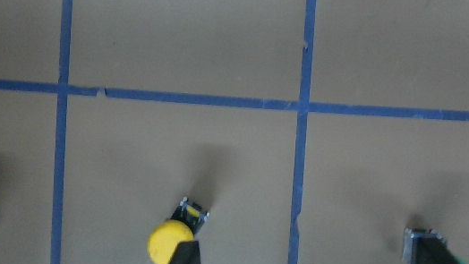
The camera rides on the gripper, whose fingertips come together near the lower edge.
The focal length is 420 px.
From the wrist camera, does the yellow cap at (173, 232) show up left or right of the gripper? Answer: left
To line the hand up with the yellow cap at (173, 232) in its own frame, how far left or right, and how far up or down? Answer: 99 millimetres left and 67 millimetres down
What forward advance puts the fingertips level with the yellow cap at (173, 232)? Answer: 180 millimetres
